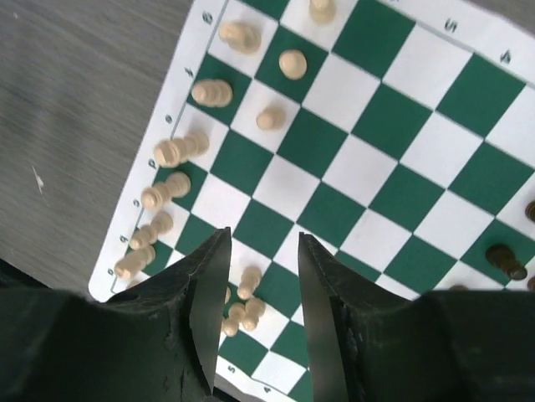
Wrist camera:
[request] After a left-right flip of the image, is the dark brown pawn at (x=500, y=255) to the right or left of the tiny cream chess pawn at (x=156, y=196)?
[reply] left
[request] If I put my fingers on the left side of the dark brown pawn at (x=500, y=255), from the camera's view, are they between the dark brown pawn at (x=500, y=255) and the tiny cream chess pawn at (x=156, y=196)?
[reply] yes
